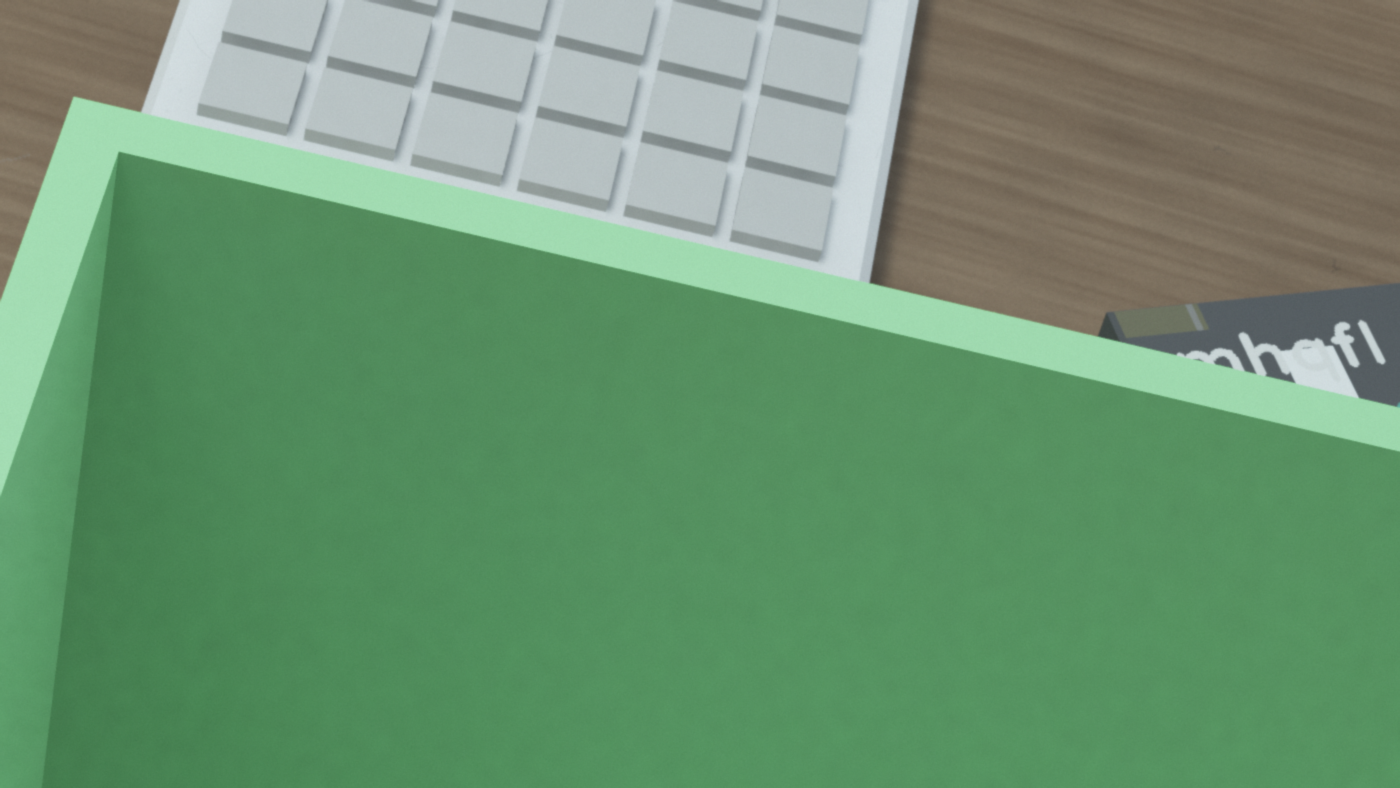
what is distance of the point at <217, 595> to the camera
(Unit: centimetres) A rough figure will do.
54 cm
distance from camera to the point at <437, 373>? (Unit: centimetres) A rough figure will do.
50 cm
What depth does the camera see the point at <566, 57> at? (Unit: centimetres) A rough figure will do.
80 cm
